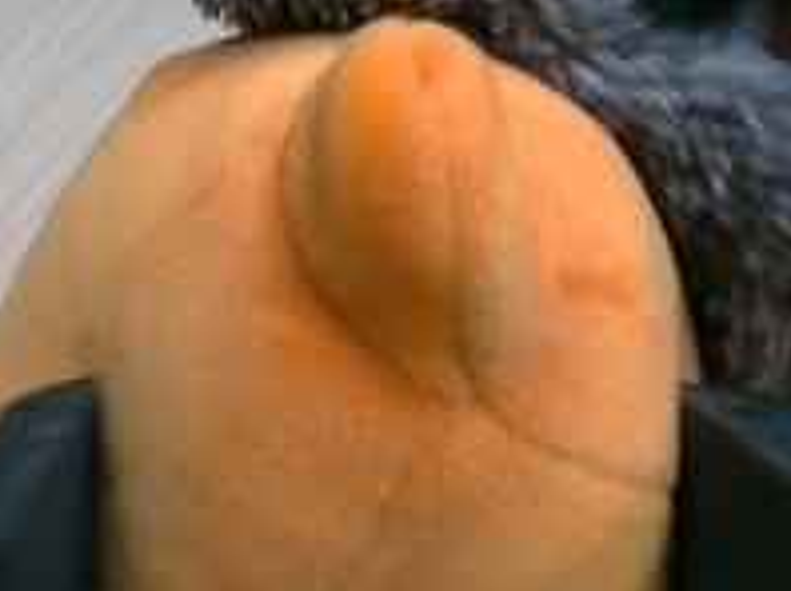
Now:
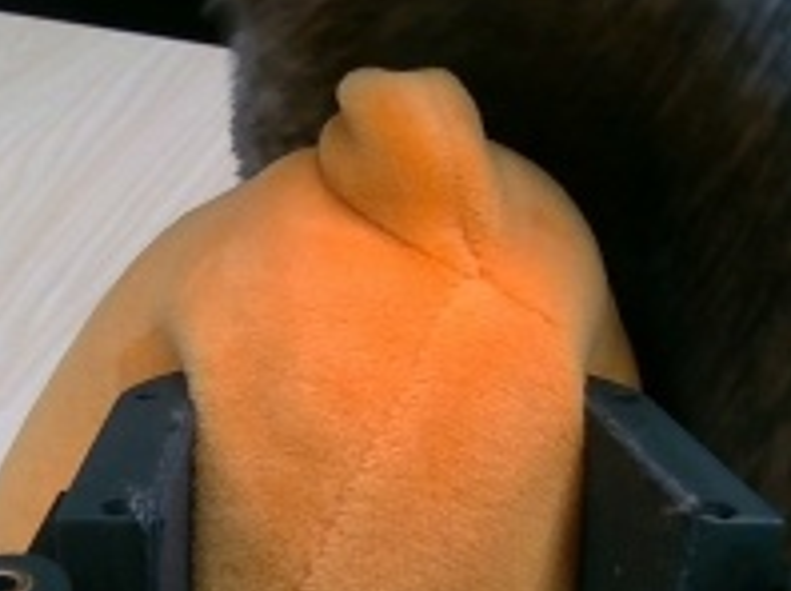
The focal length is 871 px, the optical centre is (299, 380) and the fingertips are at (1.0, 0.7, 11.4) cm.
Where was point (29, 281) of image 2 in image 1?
[11, 175]
